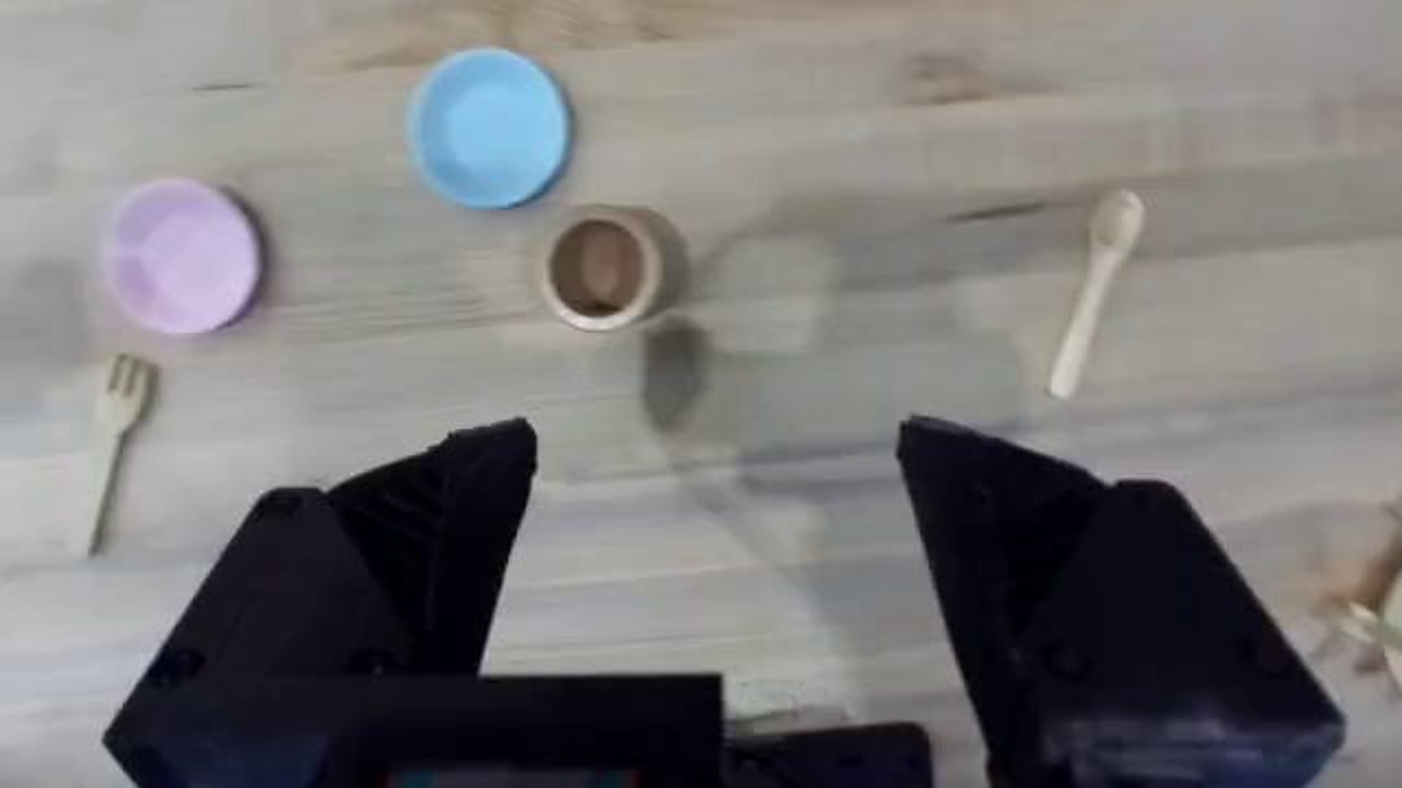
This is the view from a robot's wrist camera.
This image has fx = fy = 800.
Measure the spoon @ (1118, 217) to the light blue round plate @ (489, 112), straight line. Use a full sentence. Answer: The vector from the spoon @ (1118, 217) to the light blue round plate @ (489, 112) has a length of 32.6 cm.
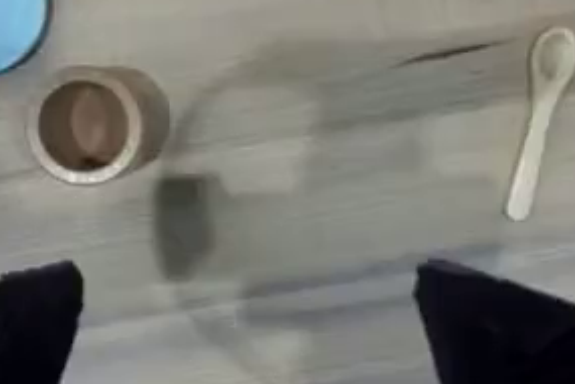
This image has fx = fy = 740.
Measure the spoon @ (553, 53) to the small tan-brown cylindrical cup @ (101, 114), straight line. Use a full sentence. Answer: The vector from the spoon @ (553, 53) to the small tan-brown cylindrical cup @ (101, 114) has a length of 25.5 cm.
